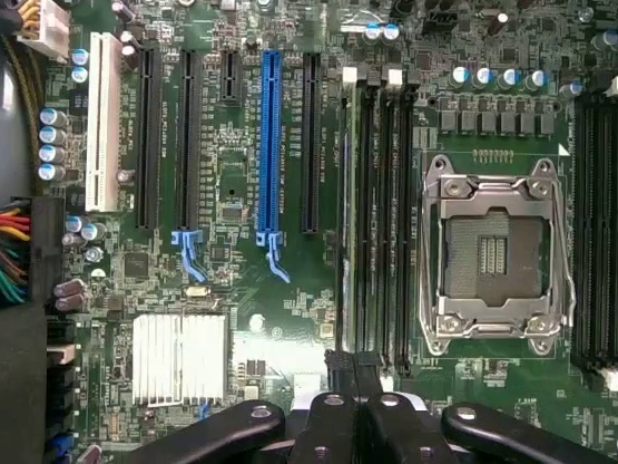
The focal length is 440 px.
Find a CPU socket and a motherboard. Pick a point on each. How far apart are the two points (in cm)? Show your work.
CPU socket: pixel (493, 266), depth ≈ 22.8 cm
Motherboard: pixel (350, 160), depth ≈ 21.4 cm
Difference across the image ≈ 9.3 cm
Depth difference = 22.8 - 21.4 = 1.4 cm
Total distance = √(difference across the image² + depth difference²) = √(9.3² + 1.4²) = 9.4 cm
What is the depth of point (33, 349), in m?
0.189
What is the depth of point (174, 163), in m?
0.224
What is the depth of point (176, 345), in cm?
21.4
